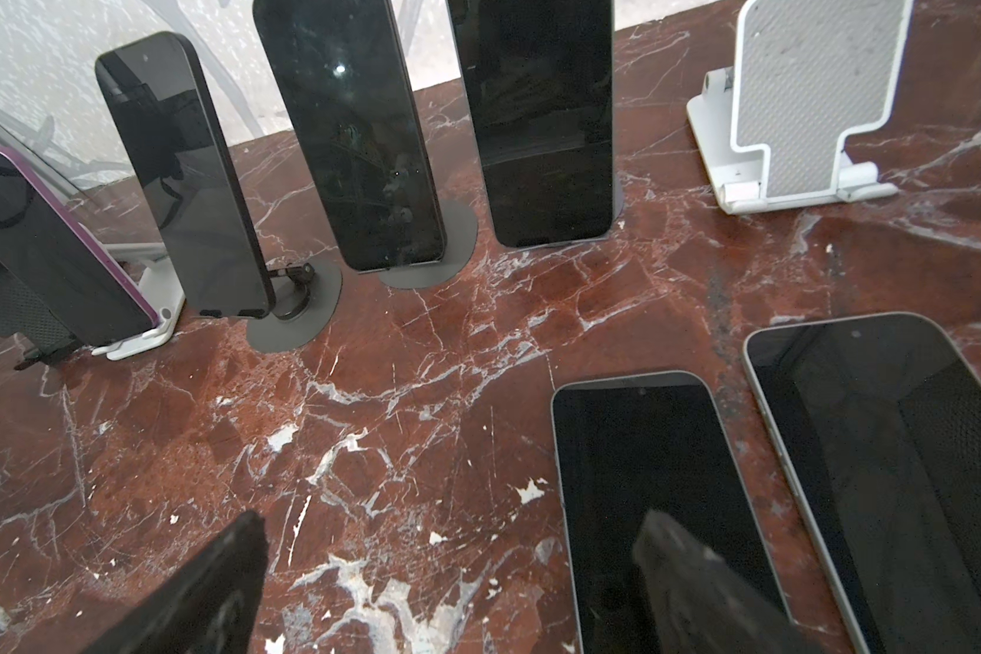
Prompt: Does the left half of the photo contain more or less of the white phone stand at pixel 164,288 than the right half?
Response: more

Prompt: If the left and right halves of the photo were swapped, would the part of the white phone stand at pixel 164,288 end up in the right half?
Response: yes

